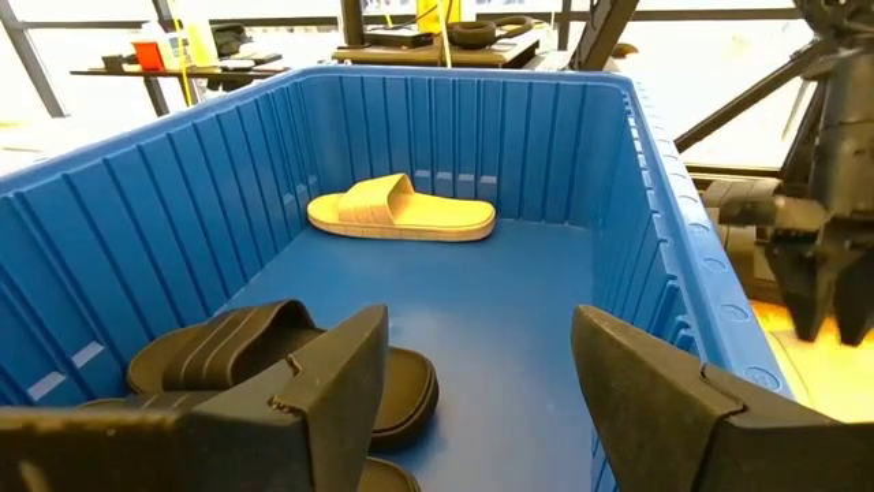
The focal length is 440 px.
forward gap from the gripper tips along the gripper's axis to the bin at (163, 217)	0.28 metres
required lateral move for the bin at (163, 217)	left
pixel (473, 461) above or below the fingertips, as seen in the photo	below
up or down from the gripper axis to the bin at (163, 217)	down
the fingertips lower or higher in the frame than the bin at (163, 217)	lower
